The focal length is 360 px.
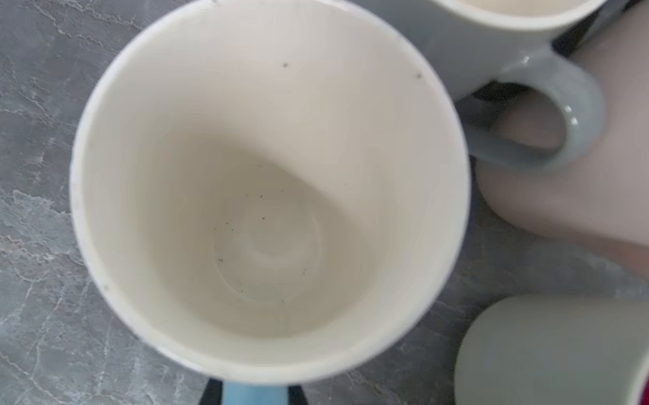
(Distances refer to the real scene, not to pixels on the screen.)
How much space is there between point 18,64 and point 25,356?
0.452 feet

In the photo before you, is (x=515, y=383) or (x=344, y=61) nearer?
(x=344, y=61)

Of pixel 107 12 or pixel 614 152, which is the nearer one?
pixel 614 152

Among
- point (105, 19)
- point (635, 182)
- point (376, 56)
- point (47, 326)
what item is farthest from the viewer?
point (105, 19)

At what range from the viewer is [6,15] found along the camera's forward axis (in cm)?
16.3

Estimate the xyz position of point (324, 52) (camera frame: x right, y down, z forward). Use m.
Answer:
(-0.001, -0.034, 0.089)

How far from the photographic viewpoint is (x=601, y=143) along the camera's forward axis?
129 mm

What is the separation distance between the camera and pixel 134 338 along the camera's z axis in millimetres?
157

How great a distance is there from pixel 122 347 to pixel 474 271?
17.5cm

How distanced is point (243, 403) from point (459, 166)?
0.062 metres

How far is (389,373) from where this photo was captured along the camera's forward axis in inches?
7.24

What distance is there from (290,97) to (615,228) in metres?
0.121

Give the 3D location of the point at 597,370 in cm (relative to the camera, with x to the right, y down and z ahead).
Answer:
(7.7, 4.5, 12.6)

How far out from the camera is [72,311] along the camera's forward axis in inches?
5.99

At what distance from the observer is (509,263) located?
0.680 ft

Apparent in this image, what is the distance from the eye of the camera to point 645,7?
0.126 meters

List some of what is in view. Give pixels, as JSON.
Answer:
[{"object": "light blue mug", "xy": [265, 189]}]

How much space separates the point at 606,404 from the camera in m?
0.120
